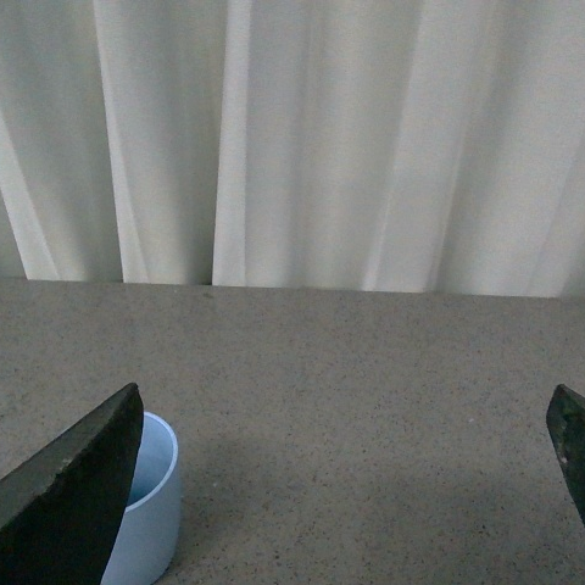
* **vertical error from the gripper's centerline to the cup located at [150, 500], wrist view:** down 16.2 cm
